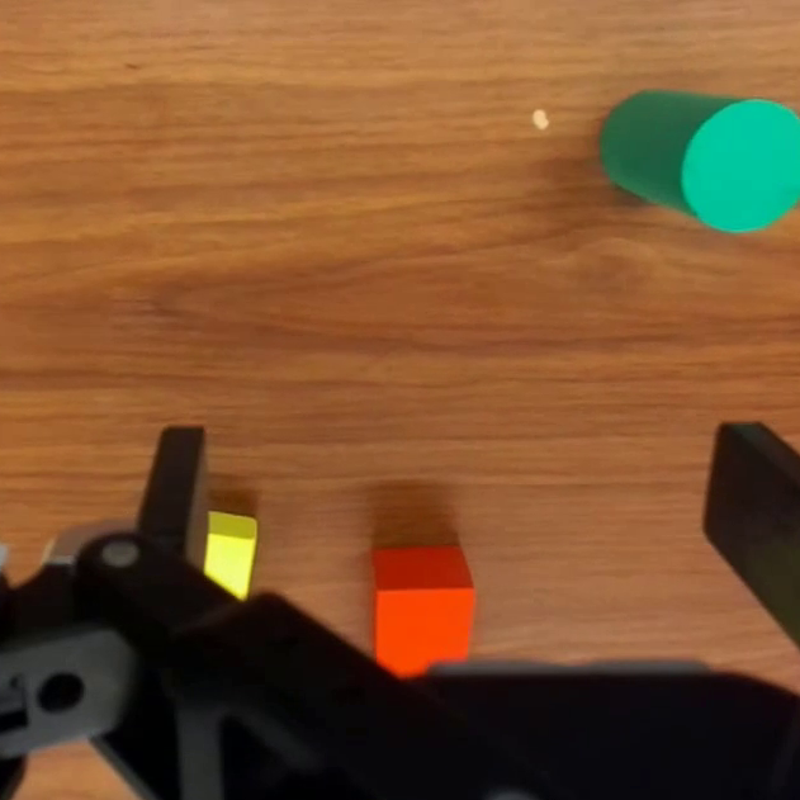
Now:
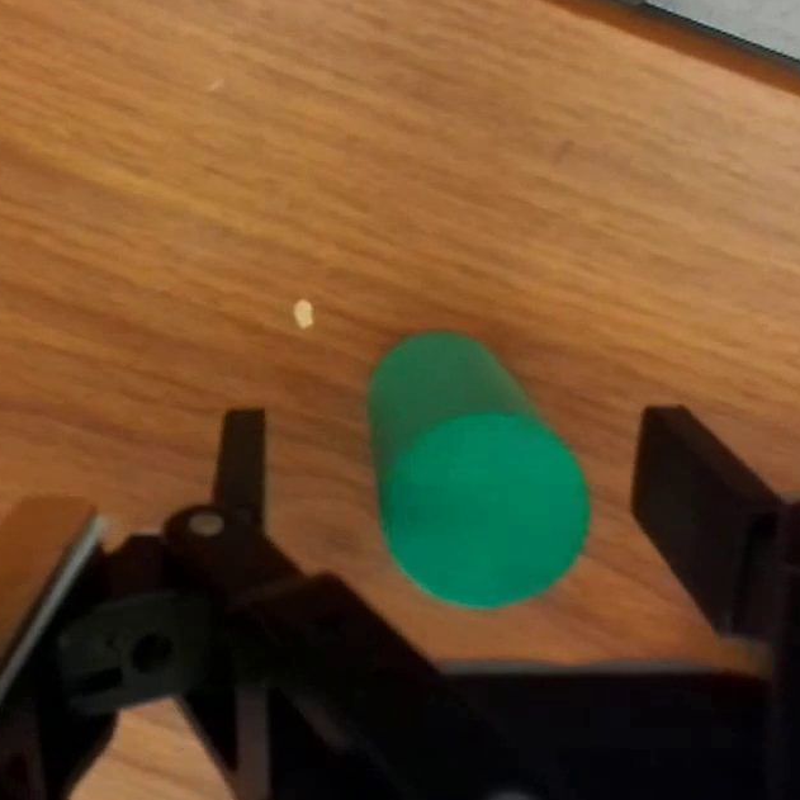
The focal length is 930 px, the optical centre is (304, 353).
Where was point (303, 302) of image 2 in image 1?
[537, 111]
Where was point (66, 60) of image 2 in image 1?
[325, 11]
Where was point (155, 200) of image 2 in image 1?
[415, 83]
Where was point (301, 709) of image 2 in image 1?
on the gripper
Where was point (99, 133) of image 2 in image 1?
[363, 52]
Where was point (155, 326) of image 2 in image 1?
[442, 168]
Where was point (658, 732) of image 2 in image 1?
on the gripper
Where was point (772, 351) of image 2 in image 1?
out of view
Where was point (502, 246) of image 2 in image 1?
[662, 17]
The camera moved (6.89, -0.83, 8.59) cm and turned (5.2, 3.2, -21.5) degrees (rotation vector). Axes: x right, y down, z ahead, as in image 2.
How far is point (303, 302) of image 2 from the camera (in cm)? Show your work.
In image 1: (537, 111)
Lens distortion: small
Without the rotation = (537, 111) rotated by (-5.2, -3.2, 21.5) degrees = (535, 289)
Disparity in x = 535 − 303 = 232 px
Pixels from centre = 535 − 304 = 231 px
Depth = (focal length × move right − pixels from centre × move ahead) ÷ disparity = (930 × 6.89 − 231 × 8.59) ÷ 232 = (6407.7 − 1984.29) ÷ 232 = 4423.41 ÷ 232 = 19.1 cm
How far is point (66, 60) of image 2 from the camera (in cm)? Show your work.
In image 1: (325, 11)
Lens distortion: small
Without the rotation = (325, 11) rotated by (-5.2, -3.2, 21.5) degrees = (379, 124)
Disparity in x = 379 − 66 = 313 px
Pixels from centre = 379 − 304 = 75 px
Depth = (focal length × move right − pixels from centre × move ahead) ÷ disparity = (930 × 6.89 − 75 × 8.59) ÷ 313 = (6407.7 − 644.25) ÷ 313 = 5763.45 ÷ 313 = 18.4 cm
